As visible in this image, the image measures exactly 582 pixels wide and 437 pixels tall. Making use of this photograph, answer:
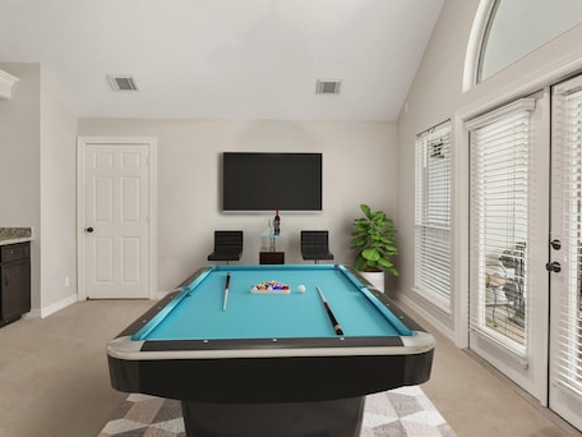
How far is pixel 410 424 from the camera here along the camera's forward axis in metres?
2.29

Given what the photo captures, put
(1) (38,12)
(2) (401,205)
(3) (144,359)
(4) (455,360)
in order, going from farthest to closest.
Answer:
(2) (401,205) → (1) (38,12) → (4) (455,360) → (3) (144,359)

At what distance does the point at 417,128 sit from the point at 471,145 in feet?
4.19

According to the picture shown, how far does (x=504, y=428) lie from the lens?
225 cm

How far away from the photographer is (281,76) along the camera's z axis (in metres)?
4.70

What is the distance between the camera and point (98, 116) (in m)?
5.19

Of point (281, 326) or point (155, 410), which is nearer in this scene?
point (281, 326)

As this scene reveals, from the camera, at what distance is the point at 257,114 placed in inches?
205

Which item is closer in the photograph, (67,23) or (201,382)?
(201,382)

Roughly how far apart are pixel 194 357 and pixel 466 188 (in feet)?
9.51

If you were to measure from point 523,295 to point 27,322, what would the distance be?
15.6 feet

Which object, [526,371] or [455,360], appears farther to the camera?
[455,360]

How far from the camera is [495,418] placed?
2360 millimetres

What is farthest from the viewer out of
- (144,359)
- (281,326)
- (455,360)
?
(455,360)

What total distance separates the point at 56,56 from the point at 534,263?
16.5ft

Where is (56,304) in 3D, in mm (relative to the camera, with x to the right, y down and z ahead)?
(-2808, 1031, 4718)

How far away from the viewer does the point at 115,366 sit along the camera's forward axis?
1.33 m

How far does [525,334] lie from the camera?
104 inches

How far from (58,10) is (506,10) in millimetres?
4121

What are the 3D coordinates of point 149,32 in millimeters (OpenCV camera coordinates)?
(-1506, -1986, 4142)

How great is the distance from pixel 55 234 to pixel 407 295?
14.3ft

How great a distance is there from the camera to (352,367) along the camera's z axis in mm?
1344

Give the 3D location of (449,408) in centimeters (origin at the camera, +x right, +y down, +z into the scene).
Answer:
(101, 120, 248)
